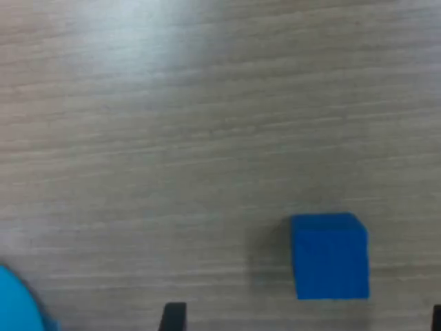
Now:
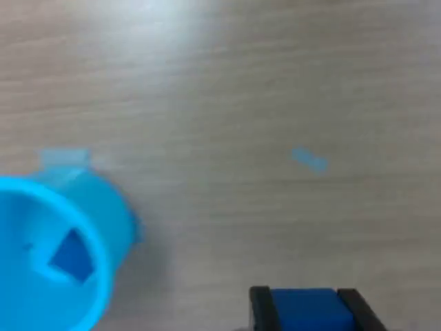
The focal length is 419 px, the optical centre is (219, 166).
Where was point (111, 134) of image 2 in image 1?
[20, 199]
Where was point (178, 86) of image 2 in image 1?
[120, 129]
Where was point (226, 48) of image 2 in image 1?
[192, 74]
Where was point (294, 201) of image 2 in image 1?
[297, 304]
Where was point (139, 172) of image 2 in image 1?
[61, 256]
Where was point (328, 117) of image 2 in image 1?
[346, 178]
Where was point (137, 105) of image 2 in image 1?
[59, 157]
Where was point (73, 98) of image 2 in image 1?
out of view
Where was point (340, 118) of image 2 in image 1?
[365, 179]
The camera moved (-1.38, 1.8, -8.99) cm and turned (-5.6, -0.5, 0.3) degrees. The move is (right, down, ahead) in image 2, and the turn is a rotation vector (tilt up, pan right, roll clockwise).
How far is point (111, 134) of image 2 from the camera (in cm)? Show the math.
In image 1: (20, 199)
Lens distortion: small
Corrected for the turn = (20, 199) rotated by (5.6, 0.5, -0.3) degrees = (25, 159)
Parallax in x = 25 - 111 = -86 px
Pixels from centre = 25 - 219 = -194 px
Depth = (focal length * move right - pixels from centre * move ahead) / parallax = (419 * (-1.38) - (-194) * (-8.99)) / (-86) = (-578.22 - 1744.06) / (-86) = -2322.28 / (-86) = 27.0 cm
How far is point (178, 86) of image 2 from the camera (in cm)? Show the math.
In image 1: (120, 129)
Lens distortion: small
Corrected for the turn = (120, 129) rotated by (5.6, 0.5, -0.3) degrees = (122, 88)
Parallax in x = 122 - 178 = -56 px
Pixels from centre = 122 - 219 = -97 px
Depth = (focal length * move right - pixels from centre * move ahead) / parallax = (419 * (-1.38) - (-97) * (-8.99)) / (-56) = (-578.22 - 872.03) / (-56) = -1450.25 / (-56) = 25.9 cm
